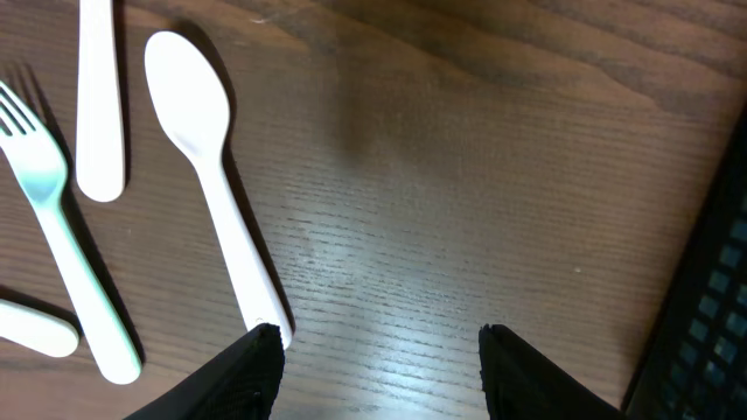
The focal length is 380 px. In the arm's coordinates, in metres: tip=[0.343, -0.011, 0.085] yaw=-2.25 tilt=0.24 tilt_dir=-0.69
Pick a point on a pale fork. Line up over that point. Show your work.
Pale fork: pixel (53, 198)
Where the gripper would land: (374, 236)
Gap right in the picture: about -0.155 m
Gap up in the picture: about 0.018 m
Picture right, in the arm's axes = (cos(yaw), sin(yaw)) = (cos(-2.25), sin(-2.25)) = (-0.628, -0.778)
Picture up, in the arm's axes = (-sin(yaw), cos(yaw)) = (0.778, -0.628)
Move = gap right * picture right + gap up * picture up = -0.155 * (-0.628, -0.778) + 0.018 * (0.778, -0.628) = (0.111, 0.109) m
Target = tip + move = (0.343, -0.011) + (0.111, 0.109) = (0.454, 0.098) m
Distance to move = sqrt(0.111^2 + 0.109^2) = 0.156 m
Lined up to begin with (within 0.02 m)? 0.156 >= 0.02, so no
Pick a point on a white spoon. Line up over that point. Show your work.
White spoon: pixel (200, 130)
Where the gripper would land: (374, 236)
Gap right in the picture: about -0.080 m
Gap up in the picture: about 0.051 m
Picture right, in the arm's axes = (cos(yaw), sin(yaw)) = (cos(-2.25), sin(-2.25)) = (-0.628, -0.778)
Picture up, in the arm's axes = (-sin(yaw), cos(yaw)) = (0.778, -0.628)
Move = gap right * picture right + gap up * picture up = -0.080 * (-0.628, -0.778) + 0.051 * (0.778, -0.628) = (0.090, 0.030) m
Target = tip + move = (0.343, -0.011) + (0.090, 0.030) = (0.433, 0.019) m
Distance to move = sqrt(0.090^2 + 0.030^2) = 0.095 m
Lined up to begin with (within 0.02 m)? 0.095 >= 0.02, so no
